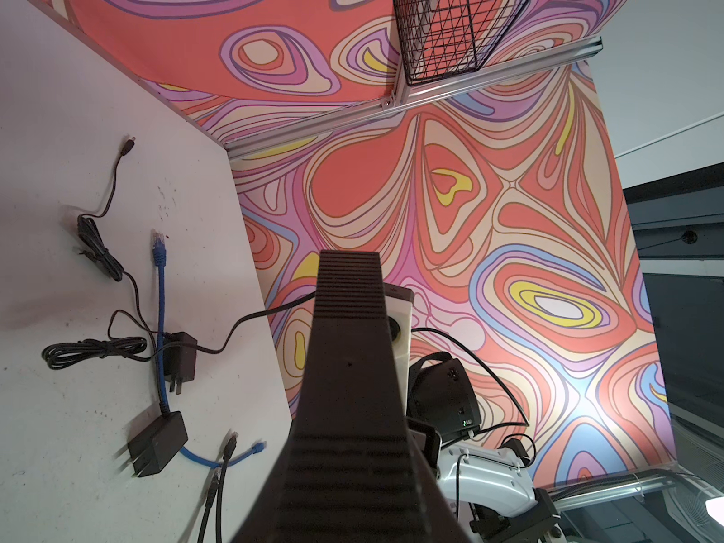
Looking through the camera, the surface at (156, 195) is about 415 millimeters away.
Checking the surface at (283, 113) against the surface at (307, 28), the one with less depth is the surface at (307, 28).
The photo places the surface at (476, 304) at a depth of 797 millimeters.
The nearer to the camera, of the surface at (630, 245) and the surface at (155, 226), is the surface at (155, 226).
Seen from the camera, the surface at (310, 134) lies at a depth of 783 millimeters.
